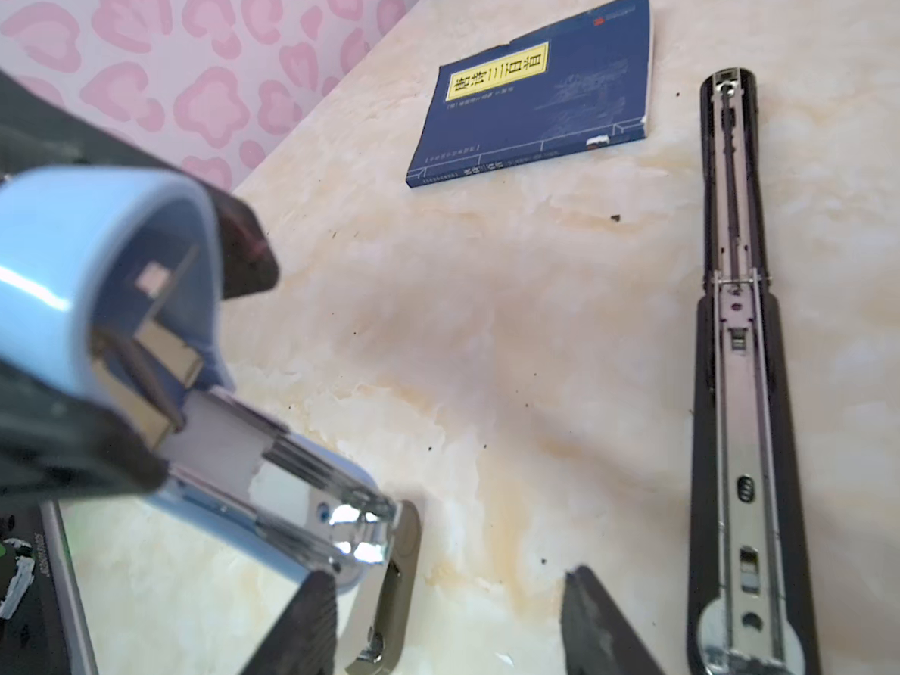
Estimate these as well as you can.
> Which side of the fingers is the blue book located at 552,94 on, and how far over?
Should be 3.4 in to the right.
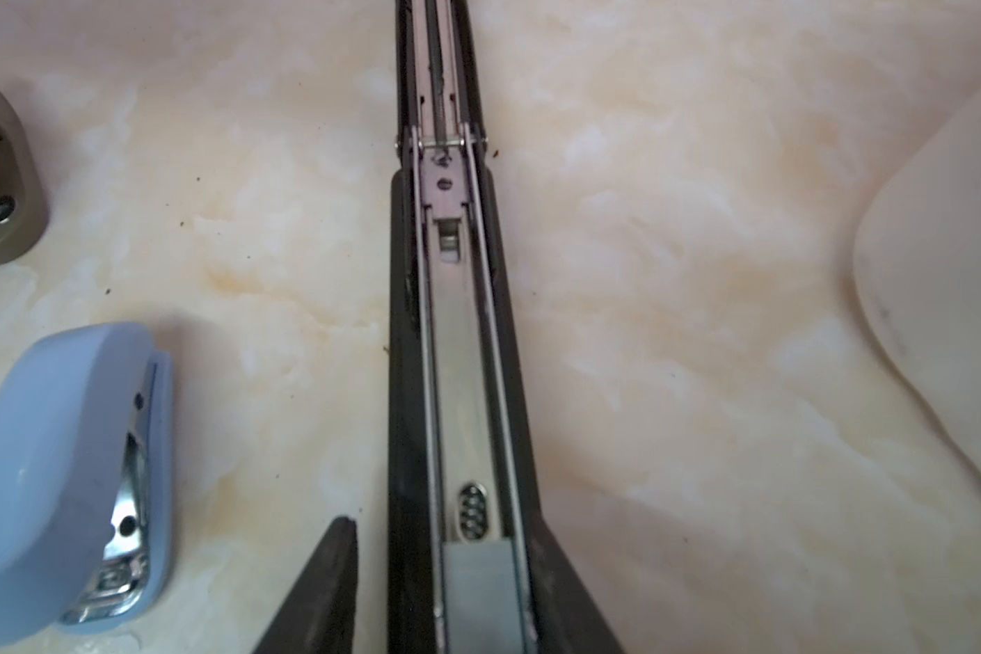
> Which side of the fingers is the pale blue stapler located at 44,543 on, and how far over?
Should be 2.6 in to the left.
